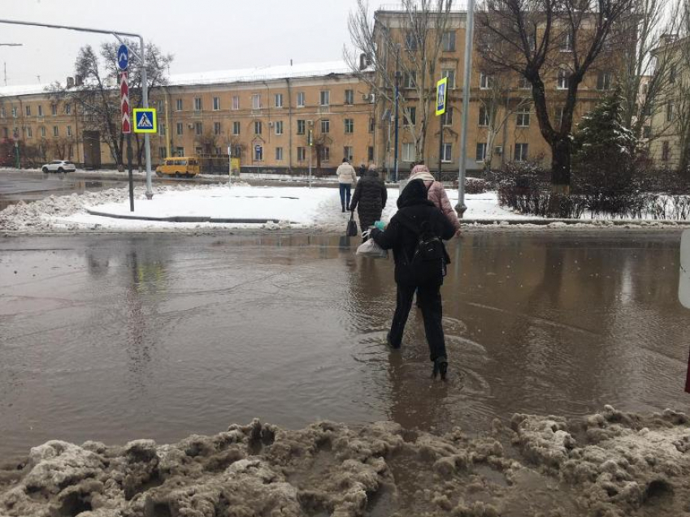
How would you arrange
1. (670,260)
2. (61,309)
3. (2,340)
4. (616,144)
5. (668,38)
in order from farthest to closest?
1. (668,38)
2. (616,144)
3. (670,260)
4. (61,309)
5. (2,340)

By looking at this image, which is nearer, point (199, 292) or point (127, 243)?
point (199, 292)

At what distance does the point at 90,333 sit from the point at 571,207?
51.3 ft

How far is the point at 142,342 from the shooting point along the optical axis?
573 centimetres

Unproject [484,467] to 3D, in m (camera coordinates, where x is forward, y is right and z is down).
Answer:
(3.44, 0.86, 1.29)

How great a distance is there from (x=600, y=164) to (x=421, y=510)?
57.1ft

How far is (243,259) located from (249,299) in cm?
308

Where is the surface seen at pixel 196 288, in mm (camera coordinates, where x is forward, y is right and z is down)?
(8100, -2158, 436)

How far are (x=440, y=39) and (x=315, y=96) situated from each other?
2714 cm

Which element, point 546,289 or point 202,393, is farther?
point 546,289

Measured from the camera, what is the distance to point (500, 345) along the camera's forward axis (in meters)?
5.78

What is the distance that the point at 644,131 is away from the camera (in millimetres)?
40673

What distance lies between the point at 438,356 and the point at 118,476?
2696 millimetres

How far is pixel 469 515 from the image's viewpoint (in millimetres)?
2930

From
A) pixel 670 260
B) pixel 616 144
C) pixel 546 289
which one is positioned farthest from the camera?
pixel 616 144

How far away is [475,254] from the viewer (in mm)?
11416

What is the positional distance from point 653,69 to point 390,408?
40911 mm

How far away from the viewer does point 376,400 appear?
4.41 m

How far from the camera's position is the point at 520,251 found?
11972 millimetres

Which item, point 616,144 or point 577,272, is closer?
point 577,272

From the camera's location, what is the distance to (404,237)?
5008mm

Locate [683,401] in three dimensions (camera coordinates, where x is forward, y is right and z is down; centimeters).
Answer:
(443, 269, 113)

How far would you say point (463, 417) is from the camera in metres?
4.12
